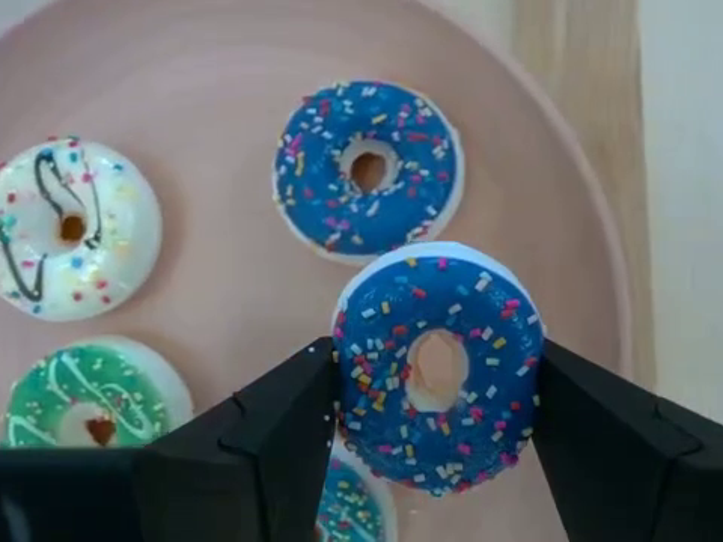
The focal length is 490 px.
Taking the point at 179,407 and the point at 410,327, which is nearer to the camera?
the point at 410,327

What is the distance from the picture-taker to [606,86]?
0.452ft

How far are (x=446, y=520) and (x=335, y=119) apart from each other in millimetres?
108

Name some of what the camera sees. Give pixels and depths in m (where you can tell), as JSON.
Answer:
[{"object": "green-iced donut", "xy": [94, 395], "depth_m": 0.127}, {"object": "pink plate", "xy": [237, 68], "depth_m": 0.136}, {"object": "dark blue sprinkled donut", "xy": [437, 369]}]

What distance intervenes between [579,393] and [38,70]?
15.2cm

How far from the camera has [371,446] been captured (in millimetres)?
94

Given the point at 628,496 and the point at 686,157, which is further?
the point at 686,157

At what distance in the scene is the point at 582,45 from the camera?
13.9 centimetres

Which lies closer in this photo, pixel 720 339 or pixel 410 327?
pixel 410 327

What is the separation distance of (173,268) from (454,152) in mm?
84

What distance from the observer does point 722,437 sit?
0.059m

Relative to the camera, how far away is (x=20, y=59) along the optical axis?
5.21 inches

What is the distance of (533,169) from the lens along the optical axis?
119 mm

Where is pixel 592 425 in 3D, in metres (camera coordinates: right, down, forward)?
(0.036, 0.024, 0.073)

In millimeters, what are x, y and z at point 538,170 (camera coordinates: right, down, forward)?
(44, -25, 118)

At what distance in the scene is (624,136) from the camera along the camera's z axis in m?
0.136

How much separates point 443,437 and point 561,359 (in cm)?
2.7

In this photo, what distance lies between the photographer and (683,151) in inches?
5.28
